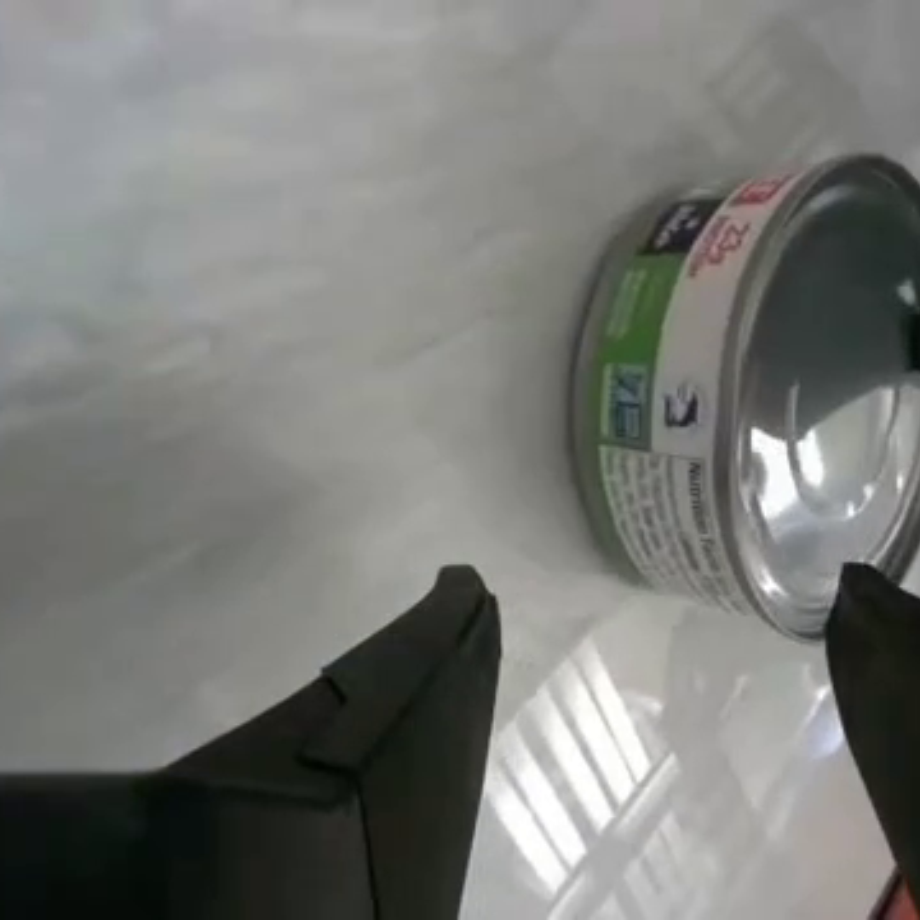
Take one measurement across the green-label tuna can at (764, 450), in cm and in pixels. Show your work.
Actual size ~ 7.2 cm
Endpoints: (764, 177), (764, 617)
Size in the image = 617 - 177 = 440 px
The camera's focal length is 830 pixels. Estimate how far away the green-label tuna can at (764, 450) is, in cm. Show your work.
Distance = focal length * actual size / size in the image = 830 * 7.2 / 440 = 13.6 cm
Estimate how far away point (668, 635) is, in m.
0.181
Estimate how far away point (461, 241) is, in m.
0.128
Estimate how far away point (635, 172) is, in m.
0.153
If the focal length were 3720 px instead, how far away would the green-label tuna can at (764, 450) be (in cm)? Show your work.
Distance = focal length * actual size / size in the image = 3720 * 7.2 / 440 = 60.9 cm
